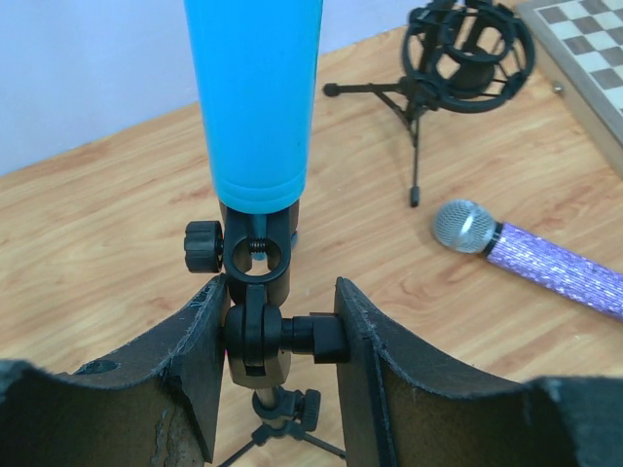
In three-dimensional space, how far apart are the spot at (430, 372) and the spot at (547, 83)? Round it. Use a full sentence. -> The distance of the spot at (430, 372) from the spot at (547, 83) is about 60 cm.
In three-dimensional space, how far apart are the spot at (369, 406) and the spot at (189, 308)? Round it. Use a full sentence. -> The distance of the spot at (369, 406) from the spot at (189, 308) is about 5 cm.
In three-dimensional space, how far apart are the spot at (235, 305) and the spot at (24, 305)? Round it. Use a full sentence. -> The distance of the spot at (235, 305) from the spot at (24, 305) is about 38 cm.
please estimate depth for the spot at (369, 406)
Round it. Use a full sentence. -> The spot at (369, 406) is at a depth of 9 cm.
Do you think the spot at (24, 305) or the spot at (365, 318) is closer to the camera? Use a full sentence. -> Of the spot at (24, 305) and the spot at (365, 318), nearest the camera position is the spot at (365, 318).
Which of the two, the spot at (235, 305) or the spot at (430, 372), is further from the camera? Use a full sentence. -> Of the spot at (235, 305) and the spot at (430, 372), the one farther from the camera is the spot at (235, 305).
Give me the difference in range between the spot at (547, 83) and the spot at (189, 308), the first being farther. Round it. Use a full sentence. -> From the viewpoint, the spot at (547, 83) is farther than the spot at (189, 308) by approximately 45 cm.
